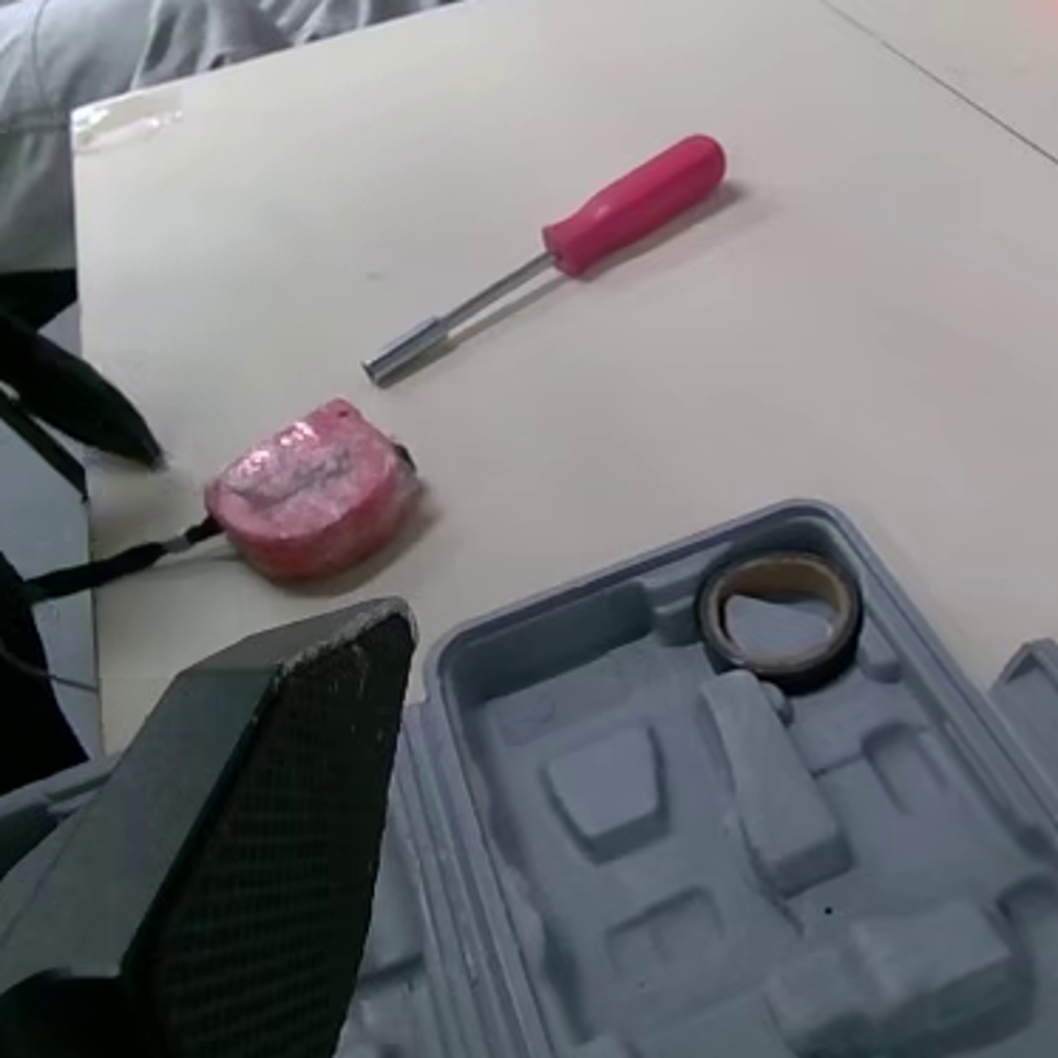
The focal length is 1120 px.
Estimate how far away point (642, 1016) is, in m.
0.228
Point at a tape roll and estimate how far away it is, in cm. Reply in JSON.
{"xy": [778, 577], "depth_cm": 30.2}
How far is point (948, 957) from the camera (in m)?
0.223
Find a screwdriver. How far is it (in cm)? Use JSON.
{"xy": [676, 180], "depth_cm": 44.7}
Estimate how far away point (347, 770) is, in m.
0.085
